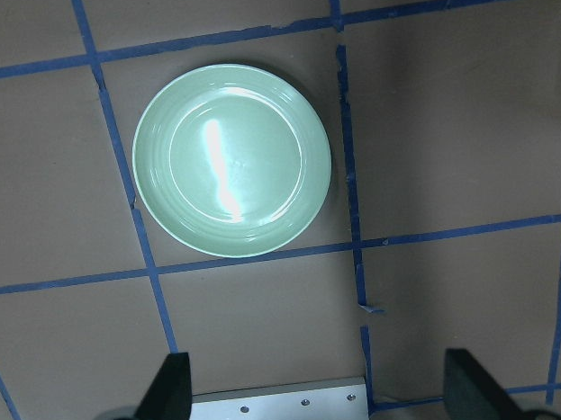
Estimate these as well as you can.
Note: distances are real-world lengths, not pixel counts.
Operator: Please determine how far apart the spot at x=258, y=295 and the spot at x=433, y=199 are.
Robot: Approx. 0.231 metres
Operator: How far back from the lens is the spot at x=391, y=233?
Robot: Approx. 0.476 metres
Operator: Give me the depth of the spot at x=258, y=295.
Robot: Approx. 0.505 metres
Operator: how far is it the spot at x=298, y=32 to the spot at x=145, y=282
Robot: Approx. 0.328 metres
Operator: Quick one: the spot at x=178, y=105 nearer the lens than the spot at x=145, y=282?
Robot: Yes
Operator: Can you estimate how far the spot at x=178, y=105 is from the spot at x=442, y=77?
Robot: Approx. 0.265 metres
